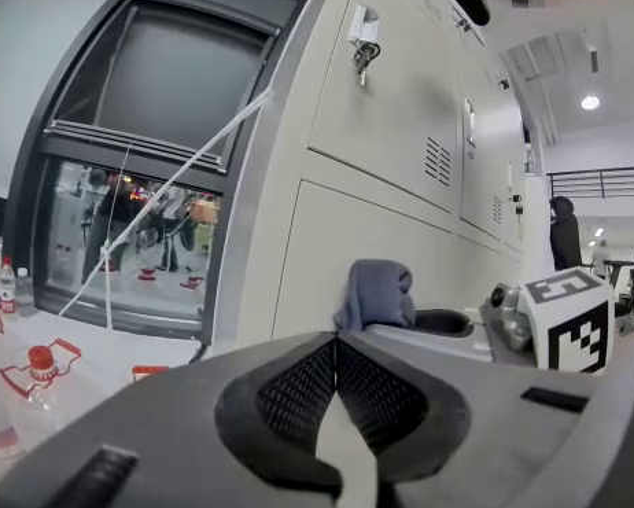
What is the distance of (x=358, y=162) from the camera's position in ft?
0.656

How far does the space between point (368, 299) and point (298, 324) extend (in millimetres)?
71

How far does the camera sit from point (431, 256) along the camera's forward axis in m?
0.273

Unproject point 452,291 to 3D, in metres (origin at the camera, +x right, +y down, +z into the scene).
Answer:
(0.229, 0.071, 0.315)

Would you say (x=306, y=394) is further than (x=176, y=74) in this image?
No

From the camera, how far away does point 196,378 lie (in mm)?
61

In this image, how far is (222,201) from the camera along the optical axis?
2.506 ft

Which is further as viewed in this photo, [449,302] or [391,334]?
[449,302]

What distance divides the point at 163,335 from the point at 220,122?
90.0cm

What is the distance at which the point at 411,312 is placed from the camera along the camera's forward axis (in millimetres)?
164

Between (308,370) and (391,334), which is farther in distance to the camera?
(391,334)

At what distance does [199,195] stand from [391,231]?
818 millimetres

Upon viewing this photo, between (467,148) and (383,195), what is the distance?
0.874 feet

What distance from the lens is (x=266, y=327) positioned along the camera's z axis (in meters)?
0.179

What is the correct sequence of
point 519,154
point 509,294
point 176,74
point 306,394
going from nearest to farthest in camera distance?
point 306,394 < point 509,294 < point 519,154 < point 176,74

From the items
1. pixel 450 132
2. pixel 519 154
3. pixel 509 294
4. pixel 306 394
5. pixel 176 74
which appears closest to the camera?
pixel 306 394

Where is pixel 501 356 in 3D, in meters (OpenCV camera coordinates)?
(0.122, 0.075, 0.105)

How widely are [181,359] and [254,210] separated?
756 millimetres

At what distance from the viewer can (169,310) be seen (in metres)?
0.789

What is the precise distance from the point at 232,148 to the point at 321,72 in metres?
0.710

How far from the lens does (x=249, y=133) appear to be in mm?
743

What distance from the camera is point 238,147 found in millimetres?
741

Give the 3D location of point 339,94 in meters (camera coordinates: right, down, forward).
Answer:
(0.022, -0.168, 0.179)
